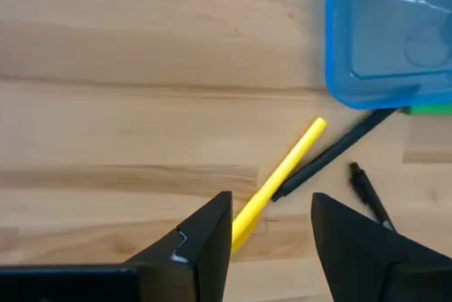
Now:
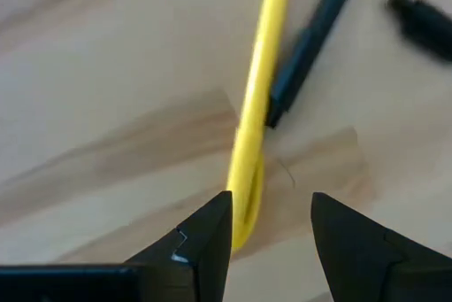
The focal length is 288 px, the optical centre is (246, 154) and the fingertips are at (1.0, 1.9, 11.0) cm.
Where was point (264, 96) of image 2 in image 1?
[279, 186]
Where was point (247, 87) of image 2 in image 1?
[273, 173]
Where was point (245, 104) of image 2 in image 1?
[268, 185]
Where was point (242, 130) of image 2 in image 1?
[258, 195]
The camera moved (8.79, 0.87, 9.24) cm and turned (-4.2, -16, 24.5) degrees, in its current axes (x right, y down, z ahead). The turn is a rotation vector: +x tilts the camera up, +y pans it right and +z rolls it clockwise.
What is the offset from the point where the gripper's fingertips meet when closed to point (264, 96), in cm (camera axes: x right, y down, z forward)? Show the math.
In image 1: (279, 186)
Lens distortion: small
With the camera's turn undone = (279, 186) rotated by (4.2, 16, -24.5) degrees = (370, 131)
Shift in x = 370 − 264 = 106 px
Pixels from centre = 370 − 246 = 124 px
Depth = (focal length × move right − pixels from centre × move ahead) / shift = (288 × 8.79 − 124 × 9.24) / 106 = (2531.52 − 1145.76) / 106 = 1385.76 / 106 = 13.1 cm
Right of the camera = (x − centre x) × depth / focal length = (264 − 246) × 13.1 / 288 = 0.8 cm
Down from the camera = (y − centre y) × depth / focal length = (96 − 154) × 13.1 / 288 = -2.6 cm
Offset = (right, down, depth) − fingertips = (0.8, -2.6, 13.1) − (1.0, 1.9, 11.0) = (-0.2, -4.5, 2.1) cm
Between the fingers? no
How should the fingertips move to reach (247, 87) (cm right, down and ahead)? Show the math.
In image 1: (273, 173)
Lens distortion: small
With the camera's turn undone = (273, 173) rotated by (4.2, 16, -24.5) degrees = (357, 121)
Shift in x = 357 − 247 = 110 px
Pixels from centre = 357 − 246 = 111 px
Depth = (focal length × move right − pixels from centre × move ahead) / shift = (288 × 8.79 − 111 × 9.24) / 110 = (2531.52 − 1025.64) / 110 = 1505.88 / 110 = 13.7 cm
Right of the camera = (x − centre x) × depth / focal length = (247 − 246) × 13.7 / 288 = 0.0 cm
Down from the camera = (y − centre y) × depth / focal length = (87 − 154) × 13.7 / 288 = -3.2 cm
Offset = (right, down, depth) − fingertips = (0.0, -3.2, 13.7) − (1.0, 1.9, 11.0) = (-1.0, -5.1, 2.7) cm
Between the fingers? no
